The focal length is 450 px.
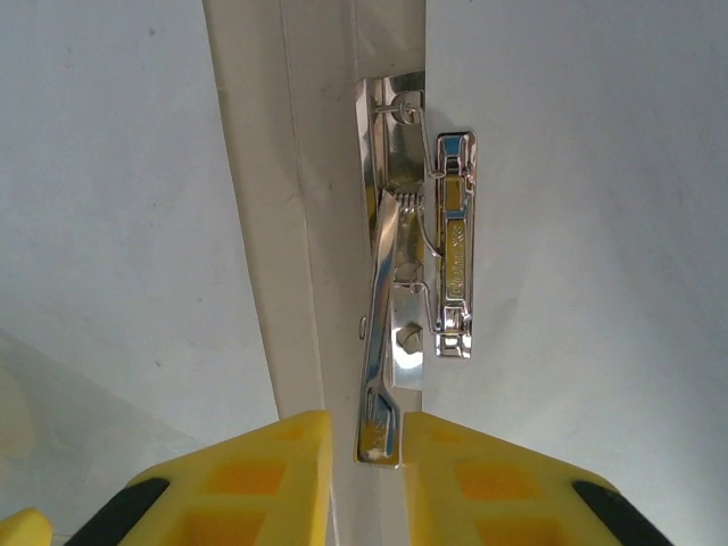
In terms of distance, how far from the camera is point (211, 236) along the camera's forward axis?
0.147 metres

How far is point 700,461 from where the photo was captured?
15.5 cm

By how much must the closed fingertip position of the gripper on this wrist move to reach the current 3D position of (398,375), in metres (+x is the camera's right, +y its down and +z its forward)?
(0.012, 0.002, 0.063)

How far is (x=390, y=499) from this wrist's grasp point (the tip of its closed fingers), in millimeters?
106

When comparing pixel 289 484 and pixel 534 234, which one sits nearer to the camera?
pixel 289 484

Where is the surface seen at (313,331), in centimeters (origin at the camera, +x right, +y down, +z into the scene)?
(-1.7, 2.0, 15.6)

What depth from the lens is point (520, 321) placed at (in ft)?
0.472

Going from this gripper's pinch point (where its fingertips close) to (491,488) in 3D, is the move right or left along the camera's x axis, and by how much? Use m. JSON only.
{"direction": "right", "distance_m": 0.019}

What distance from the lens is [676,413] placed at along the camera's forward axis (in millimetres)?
149

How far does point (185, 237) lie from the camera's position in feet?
0.488

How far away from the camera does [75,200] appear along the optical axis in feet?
0.491

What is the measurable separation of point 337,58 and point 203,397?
0.132 meters

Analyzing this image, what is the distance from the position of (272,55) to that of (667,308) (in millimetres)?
139

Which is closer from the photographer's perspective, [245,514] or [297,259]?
[245,514]

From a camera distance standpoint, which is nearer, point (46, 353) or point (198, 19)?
point (198, 19)

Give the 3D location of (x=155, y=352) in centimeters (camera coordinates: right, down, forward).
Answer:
(-7.9, 3.0, 17.0)

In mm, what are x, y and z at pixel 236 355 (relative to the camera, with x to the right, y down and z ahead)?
(-46, 30, 164)

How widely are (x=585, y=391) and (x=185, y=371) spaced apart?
0.145 m

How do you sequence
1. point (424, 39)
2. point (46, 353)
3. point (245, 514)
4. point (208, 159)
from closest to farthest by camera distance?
1. point (245, 514)
2. point (424, 39)
3. point (208, 159)
4. point (46, 353)

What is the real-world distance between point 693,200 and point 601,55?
1.90 inches

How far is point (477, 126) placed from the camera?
124 mm

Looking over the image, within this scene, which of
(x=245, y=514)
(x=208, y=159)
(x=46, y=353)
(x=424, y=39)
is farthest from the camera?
(x=46, y=353)

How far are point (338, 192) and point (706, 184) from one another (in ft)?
0.337

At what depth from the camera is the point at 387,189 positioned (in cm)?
13.2

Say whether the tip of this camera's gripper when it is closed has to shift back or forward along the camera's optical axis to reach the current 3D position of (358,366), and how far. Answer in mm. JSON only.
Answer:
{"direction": "forward", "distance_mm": 65}

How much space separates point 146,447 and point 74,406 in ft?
0.113

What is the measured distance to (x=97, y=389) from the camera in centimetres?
18.2
